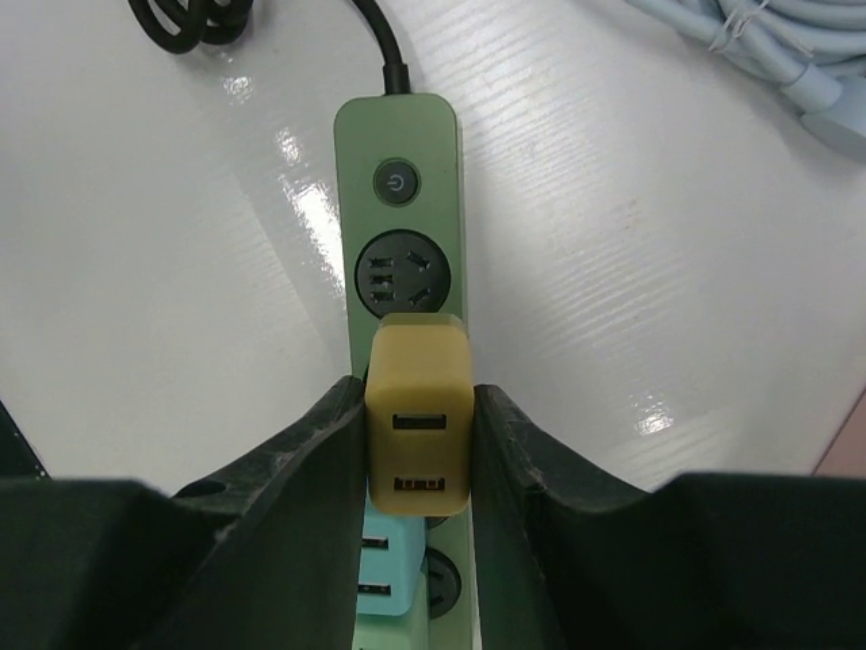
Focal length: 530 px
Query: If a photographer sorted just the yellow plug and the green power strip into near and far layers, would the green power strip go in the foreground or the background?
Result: the background
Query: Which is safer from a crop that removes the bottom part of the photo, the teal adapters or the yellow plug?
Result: the yellow plug
